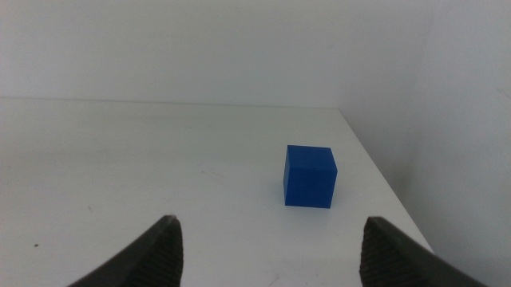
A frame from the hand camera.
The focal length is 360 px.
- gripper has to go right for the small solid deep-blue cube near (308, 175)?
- Yes
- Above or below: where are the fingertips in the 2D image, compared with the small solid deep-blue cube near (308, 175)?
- Below
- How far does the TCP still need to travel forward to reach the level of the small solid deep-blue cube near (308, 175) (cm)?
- 23.7 cm
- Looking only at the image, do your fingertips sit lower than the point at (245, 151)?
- Yes
